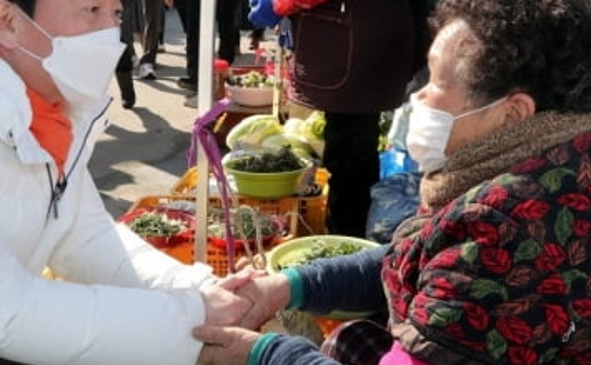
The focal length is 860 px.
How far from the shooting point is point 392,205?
329 centimetres

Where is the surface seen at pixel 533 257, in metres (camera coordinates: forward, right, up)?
(1.43, 0.39, -0.12)

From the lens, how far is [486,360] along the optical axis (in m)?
1.45

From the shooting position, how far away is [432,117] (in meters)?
1.68

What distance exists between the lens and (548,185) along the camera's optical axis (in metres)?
1.46

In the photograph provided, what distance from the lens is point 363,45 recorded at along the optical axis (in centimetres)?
349

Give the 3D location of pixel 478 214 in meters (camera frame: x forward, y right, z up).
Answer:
(1.45, 0.31, -0.05)

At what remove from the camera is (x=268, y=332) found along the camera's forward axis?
6.56 feet

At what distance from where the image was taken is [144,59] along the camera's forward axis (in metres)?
8.56

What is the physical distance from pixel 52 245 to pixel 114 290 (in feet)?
0.92

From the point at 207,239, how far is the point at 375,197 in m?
0.87

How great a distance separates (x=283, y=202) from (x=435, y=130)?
77.7 inches

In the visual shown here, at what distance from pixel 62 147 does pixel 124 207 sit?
9.87ft

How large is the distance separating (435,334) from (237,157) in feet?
7.79

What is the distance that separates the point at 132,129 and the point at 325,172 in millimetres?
2866

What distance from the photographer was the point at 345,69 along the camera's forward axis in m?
3.52

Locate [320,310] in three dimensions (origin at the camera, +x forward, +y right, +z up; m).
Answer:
(2.18, 0.06, -0.32)

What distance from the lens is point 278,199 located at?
3620mm

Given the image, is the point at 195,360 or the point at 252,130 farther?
the point at 252,130

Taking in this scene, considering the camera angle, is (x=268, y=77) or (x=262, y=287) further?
(x=268, y=77)

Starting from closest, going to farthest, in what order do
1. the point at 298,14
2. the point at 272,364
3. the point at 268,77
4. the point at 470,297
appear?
1. the point at 470,297
2. the point at 272,364
3. the point at 298,14
4. the point at 268,77

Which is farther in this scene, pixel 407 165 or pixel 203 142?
pixel 407 165

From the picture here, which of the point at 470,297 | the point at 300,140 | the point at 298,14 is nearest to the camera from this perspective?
the point at 470,297
